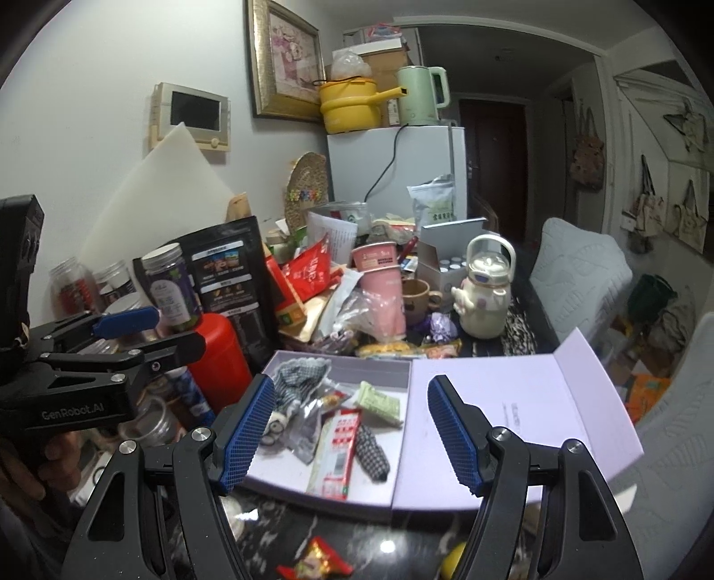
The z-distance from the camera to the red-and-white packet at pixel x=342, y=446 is thirty centimetres.
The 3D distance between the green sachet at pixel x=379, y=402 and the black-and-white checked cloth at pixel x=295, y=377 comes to twelve centimetres.
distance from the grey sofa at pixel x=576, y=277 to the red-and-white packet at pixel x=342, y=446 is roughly sixty-two centimetres
